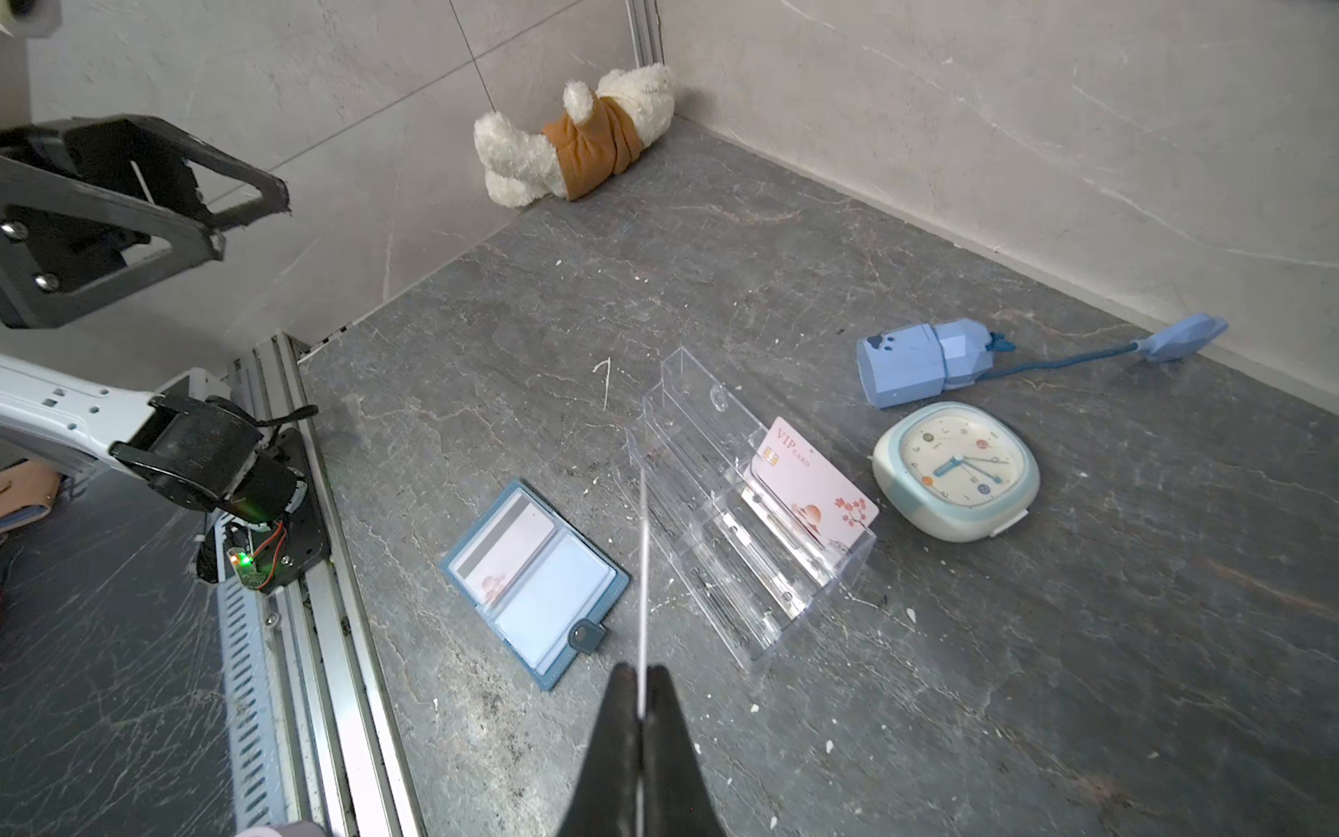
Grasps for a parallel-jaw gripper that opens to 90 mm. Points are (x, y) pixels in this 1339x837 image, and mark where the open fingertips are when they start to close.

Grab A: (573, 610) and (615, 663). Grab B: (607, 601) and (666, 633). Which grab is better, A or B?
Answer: A

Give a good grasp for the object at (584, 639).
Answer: [[569, 617], [614, 661]]

